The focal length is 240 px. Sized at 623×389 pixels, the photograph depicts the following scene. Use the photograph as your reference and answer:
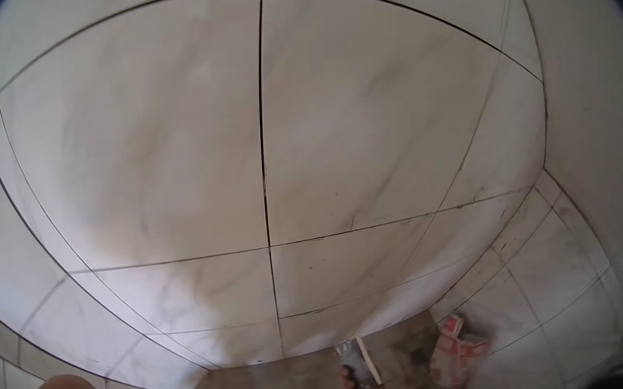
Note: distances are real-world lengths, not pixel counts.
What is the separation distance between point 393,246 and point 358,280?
0.163 meters

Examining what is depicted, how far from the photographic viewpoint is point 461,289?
1.183 metres

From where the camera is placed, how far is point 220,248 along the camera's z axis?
1.255ft

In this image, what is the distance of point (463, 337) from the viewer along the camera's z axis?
0.939 meters

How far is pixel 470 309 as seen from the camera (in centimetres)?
95.5

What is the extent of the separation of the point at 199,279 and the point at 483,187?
2.431 ft

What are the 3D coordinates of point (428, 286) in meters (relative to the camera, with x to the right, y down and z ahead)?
(0.562, 0.433, 1.000)

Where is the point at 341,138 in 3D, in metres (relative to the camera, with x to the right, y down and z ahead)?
(0.040, -0.076, 0.319)

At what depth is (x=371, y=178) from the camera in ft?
1.265

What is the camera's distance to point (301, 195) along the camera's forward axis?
36.6 centimetres

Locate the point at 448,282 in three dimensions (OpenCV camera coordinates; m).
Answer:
(0.778, 0.487, 1.134)

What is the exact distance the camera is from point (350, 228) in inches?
18.27

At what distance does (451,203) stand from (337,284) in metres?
0.374

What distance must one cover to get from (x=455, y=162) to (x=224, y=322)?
72.9 centimetres

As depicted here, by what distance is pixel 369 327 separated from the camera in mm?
1121

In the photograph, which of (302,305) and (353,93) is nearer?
(353,93)

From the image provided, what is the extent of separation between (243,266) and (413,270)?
58.2cm

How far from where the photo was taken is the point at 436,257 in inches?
30.14

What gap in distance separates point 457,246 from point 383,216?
54.5cm
